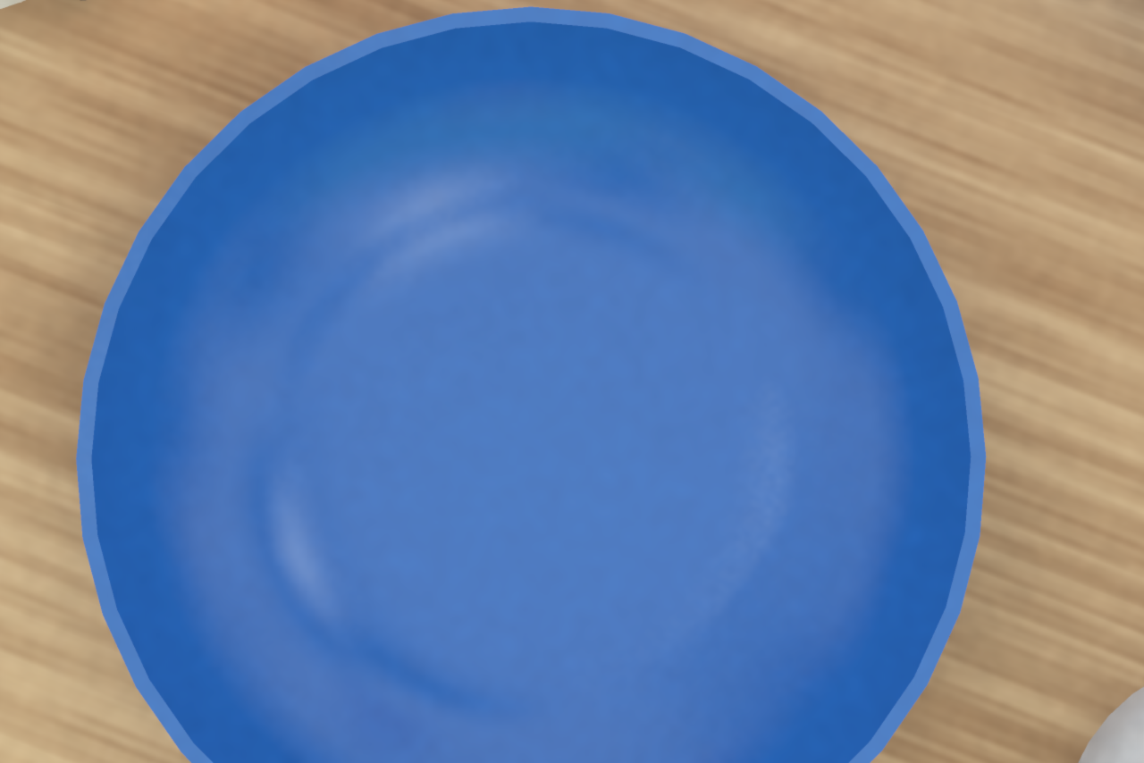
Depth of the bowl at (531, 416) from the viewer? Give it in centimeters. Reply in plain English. Looks like 60.4 cm.
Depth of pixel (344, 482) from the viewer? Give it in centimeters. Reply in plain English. Looks like 60.3 cm.
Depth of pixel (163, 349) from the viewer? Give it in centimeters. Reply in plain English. Looks like 58.3 cm.
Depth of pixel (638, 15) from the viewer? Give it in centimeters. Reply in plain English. Looks like 61.3 cm.
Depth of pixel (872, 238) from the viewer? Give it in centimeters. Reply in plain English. Looks like 58.0 cm.
